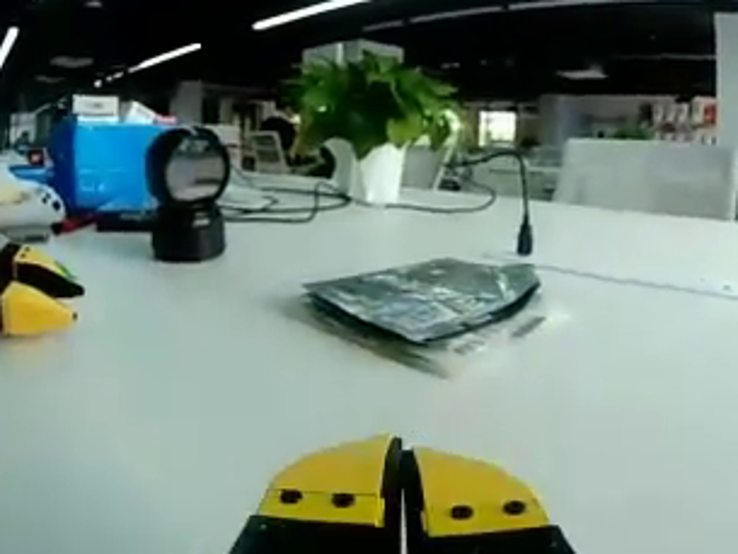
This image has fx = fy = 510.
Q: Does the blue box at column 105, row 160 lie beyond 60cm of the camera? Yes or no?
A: yes
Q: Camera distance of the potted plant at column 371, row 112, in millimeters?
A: Depth: 948mm.
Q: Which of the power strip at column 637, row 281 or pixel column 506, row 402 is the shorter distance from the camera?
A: Pixel column 506, row 402, I think.
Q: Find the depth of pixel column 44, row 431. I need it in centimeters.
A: That's 18.8cm.
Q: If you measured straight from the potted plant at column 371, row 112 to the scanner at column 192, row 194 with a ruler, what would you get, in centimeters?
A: The distance is about 54.7cm.
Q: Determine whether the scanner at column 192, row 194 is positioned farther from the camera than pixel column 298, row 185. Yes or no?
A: no
